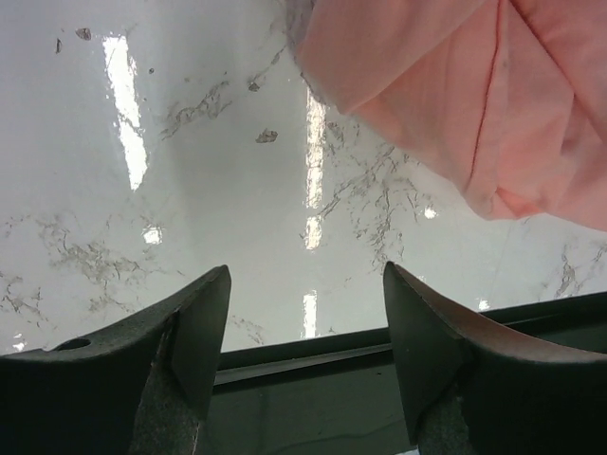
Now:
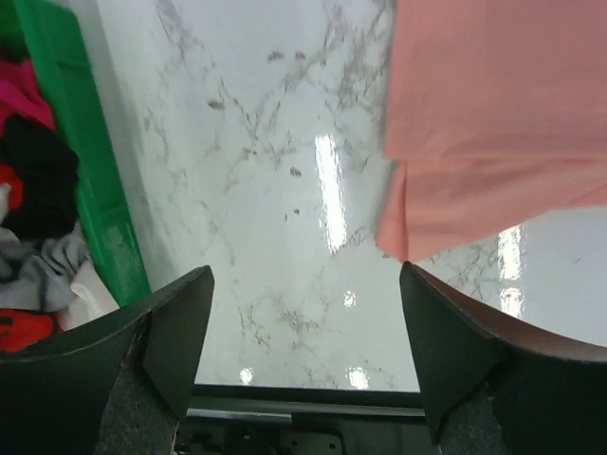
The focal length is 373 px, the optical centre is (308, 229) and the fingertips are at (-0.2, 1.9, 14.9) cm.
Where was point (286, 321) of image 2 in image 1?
[75, 264]
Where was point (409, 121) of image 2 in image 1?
out of view
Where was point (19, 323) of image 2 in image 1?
out of view
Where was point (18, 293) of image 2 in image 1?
out of view
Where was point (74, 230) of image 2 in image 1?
out of view
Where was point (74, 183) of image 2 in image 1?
out of view
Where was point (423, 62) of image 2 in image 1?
out of view
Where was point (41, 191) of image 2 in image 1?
out of view
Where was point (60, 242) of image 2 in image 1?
out of view
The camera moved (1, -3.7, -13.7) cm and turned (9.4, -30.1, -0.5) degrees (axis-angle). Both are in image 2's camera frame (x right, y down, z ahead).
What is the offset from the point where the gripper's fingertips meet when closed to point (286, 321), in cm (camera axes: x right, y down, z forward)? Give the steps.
In image 1: (75, 264)
Lens distortion: small
Without the rotation = (75, 264) rotated by (-9.4, 30.1, 0.5) degrees = (293, 317)
Disparity in x = 293 - 286 = 7 px, too small to triangulate
Depth ~ 35.6 cm
Right of the camera = (x - centre x) * depth / focal length = (286 - 308) * 35.6 / 373 = -2.1 cm
Down from the camera = (y - centre y) * depth / focal length = (321 - 229) * 35.6 / 373 = 8.8 cm
From the fingertips = (right, down, depth) - fingertips = (-2.1, 8.8, 35.6) - (-0.2, 1.9, 14.9) = (-1.9, 6.9, 20.7) cm
Between the fingers? no
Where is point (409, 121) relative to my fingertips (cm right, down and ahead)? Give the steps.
In image 1: out of view, so can't triangulate
Depth ~ 28.0 cm
Right of the camera = (x - centre x) * depth / focal length = (409 - 308) * 28.0 / 373 = 7.6 cm
Down from the camera = (y - centre y) * depth / focal length = (121 - 229) * 28.0 / 373 = -8.1 cm
From the fingertips = (right, down, depth) - fingertips = (7.6, -8.1, 28.0) - (-0.2, 1.9, 14.9) = (7.8, -10.0, 13.1) cm
Between the fingers? no
